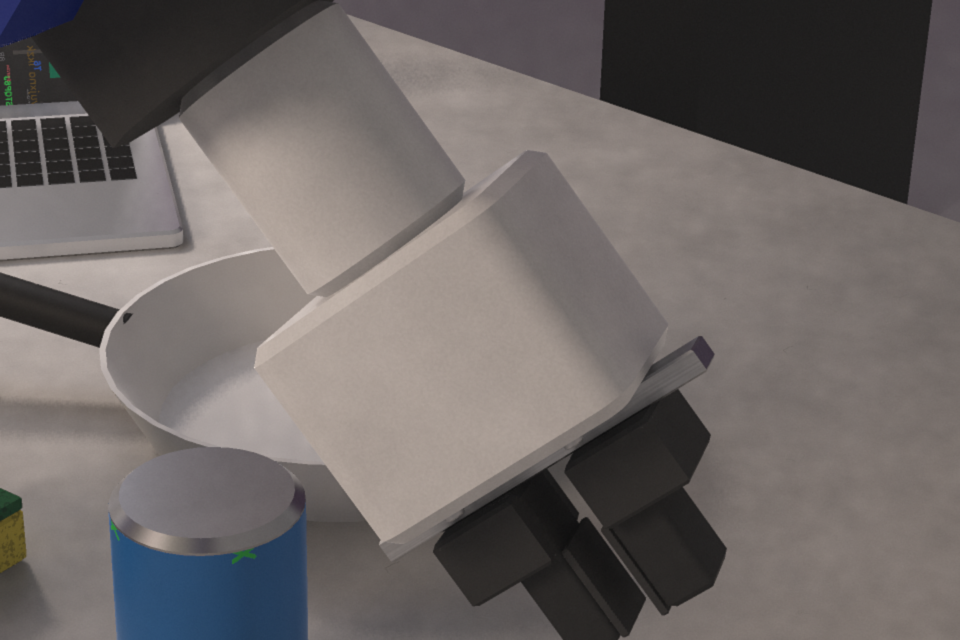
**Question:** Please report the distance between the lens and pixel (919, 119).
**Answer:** roughly 3.204 m

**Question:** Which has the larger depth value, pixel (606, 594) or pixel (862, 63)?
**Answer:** pixel (862, 63)

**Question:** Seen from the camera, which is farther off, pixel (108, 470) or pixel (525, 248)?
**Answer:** pixel (108, 470)

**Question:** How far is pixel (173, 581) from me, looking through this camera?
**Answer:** roughly 0.772 m

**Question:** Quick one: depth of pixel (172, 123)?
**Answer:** roughly 1.429 m

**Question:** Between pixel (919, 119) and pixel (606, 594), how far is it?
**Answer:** roughly 2.818 m

